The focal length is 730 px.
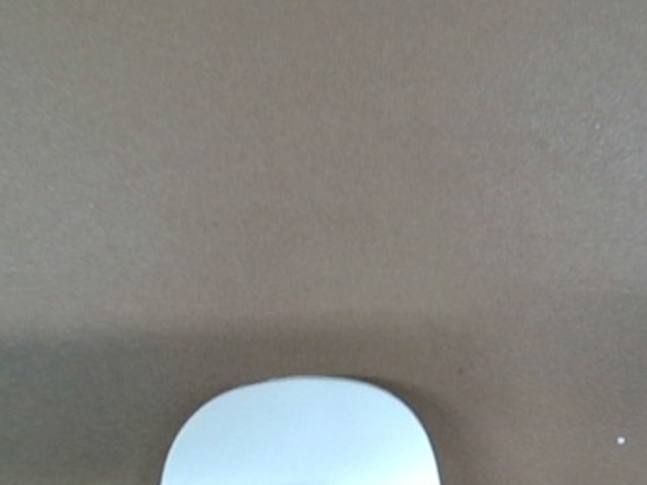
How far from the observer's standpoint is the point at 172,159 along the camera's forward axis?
0.520 ft

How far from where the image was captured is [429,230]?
0.152 meters

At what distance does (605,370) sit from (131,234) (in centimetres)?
10.5

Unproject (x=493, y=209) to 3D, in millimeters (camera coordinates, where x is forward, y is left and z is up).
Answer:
(151, -36, 7)

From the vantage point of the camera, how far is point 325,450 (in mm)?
143

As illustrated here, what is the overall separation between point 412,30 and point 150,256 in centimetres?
7.3

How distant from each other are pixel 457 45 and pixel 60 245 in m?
0.095

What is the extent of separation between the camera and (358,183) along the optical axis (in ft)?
0.506

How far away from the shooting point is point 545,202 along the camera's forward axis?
15.0 cm

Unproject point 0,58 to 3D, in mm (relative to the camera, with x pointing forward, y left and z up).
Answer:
(163, 69, 39)

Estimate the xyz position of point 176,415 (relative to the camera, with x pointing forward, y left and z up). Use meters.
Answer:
(0.156, 0.032, -0.037)

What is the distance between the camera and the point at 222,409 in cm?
14.7

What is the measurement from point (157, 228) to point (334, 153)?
0.041 m

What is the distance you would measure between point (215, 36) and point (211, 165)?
0.027 metres

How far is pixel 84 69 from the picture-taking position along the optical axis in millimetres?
161

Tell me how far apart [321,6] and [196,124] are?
3.6 cm

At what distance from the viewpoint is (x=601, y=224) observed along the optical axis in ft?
0.487

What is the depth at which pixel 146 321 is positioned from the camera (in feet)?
0.516
